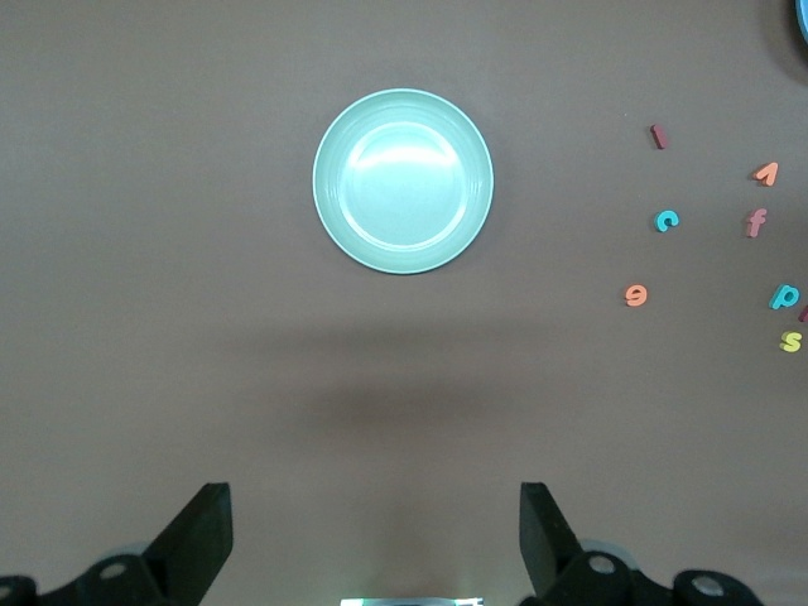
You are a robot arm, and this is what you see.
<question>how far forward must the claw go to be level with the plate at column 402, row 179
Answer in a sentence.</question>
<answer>Ignoring sideways offset, the plate at column 402, row 179 is ahead of the fingertips along the approach axis by 15.8 inches.</answer>
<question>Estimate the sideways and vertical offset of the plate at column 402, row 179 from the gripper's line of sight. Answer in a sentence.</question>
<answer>The sideways and vertical offset from the gripper's axis to the plate at column 402, row 179 is 0.1 inches right and 6.8 inches up.</answer>
